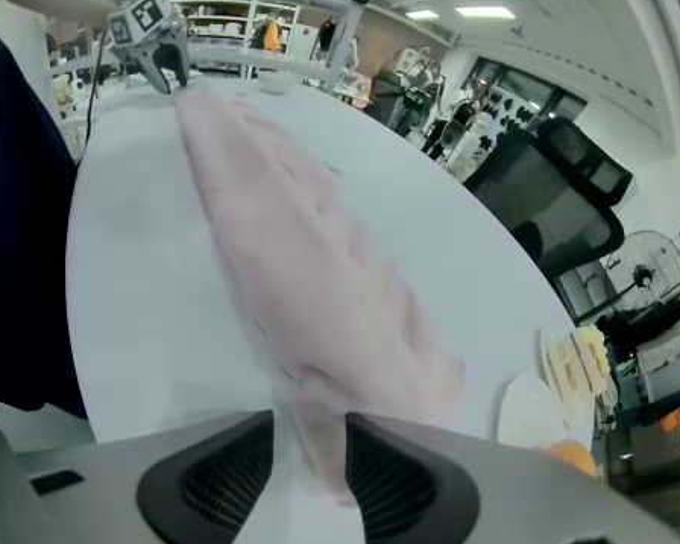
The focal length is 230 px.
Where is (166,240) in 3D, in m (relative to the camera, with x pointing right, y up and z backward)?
(-0.148, 0.030, -0.163)

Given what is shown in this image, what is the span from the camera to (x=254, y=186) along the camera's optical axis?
0.749 feet

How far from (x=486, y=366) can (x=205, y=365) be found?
0.829 feet

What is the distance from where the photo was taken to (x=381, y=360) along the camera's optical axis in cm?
15.6

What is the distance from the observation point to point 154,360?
0.108 m

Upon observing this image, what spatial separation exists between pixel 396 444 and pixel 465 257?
0.989 ft

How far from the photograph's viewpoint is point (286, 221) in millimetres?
207

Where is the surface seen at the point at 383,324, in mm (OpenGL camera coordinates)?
(35, -41, -179)

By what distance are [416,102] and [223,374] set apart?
2.078 m

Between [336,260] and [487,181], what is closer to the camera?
[336,260]

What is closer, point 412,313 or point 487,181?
point 412,313

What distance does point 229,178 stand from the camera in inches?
8.92

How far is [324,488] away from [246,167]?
0.306 meters

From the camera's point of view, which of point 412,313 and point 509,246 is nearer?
point 412,313

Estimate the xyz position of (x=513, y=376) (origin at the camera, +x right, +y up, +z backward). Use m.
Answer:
(0.200, -0.110, -0.213)

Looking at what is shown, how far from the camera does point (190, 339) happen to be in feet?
0.414

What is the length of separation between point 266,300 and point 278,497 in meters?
0.129

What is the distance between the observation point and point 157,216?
0.573 feet

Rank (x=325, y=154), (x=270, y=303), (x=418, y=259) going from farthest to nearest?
(x=325, y=154) → (x=418, y=259) → (x=270, y=303)

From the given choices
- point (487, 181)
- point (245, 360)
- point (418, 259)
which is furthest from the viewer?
point (487, 181)

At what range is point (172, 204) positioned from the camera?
0.190 metres

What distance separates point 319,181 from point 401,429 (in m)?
0.277

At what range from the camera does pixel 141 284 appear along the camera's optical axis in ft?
0.438
